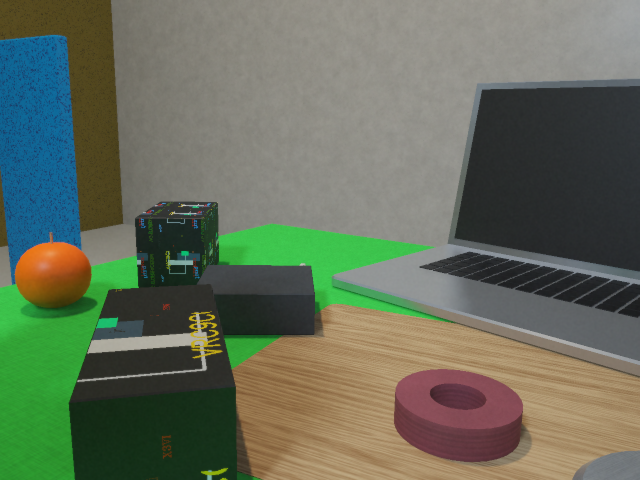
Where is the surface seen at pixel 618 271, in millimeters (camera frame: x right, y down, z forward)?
(326, 34, 621)

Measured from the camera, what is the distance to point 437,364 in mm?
416

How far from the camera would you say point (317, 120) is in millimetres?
3444

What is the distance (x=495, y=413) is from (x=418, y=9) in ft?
10.014

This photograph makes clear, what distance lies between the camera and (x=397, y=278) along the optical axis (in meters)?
0.594

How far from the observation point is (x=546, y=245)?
0.676m

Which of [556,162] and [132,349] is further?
[556,162]

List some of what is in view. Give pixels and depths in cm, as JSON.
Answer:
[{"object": "laptop", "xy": [537, 225], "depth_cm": 68.5}]

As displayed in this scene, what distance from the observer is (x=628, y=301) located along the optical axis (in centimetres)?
52.9

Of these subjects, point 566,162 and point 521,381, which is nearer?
point 521,381

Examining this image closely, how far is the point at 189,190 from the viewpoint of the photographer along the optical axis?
13.294ft

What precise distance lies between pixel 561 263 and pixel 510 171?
0.131 m

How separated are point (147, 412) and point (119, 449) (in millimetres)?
20

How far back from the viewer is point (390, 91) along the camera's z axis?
318.3cm

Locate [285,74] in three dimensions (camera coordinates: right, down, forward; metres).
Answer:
(-0.212, -1.019, 3.498)

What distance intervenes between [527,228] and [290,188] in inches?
117.39

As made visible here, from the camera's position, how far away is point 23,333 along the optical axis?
460 mm
